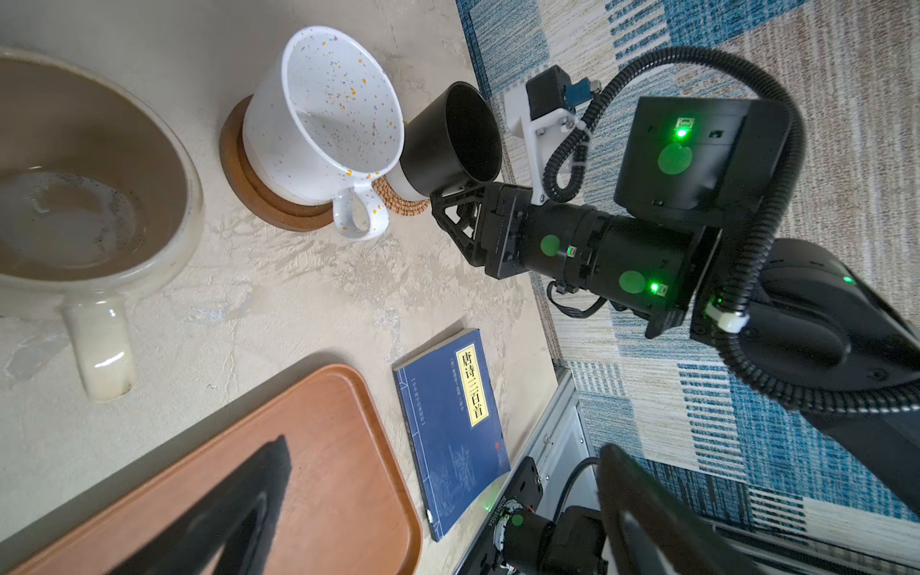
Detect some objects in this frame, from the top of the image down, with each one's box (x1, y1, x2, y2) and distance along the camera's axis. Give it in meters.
white speckled mug: [243, 26, 404, 240]; 0.259 m
brown wooden coaster: [219, 95, 333, 232]; 0.261 m
woven coaster: [372, 176, 430, 216]; 0.359 m
blue book: [394, 329, 510, 541]; 0.376 m
brown tray: [12, 365, 422, 575]; 0.285 m

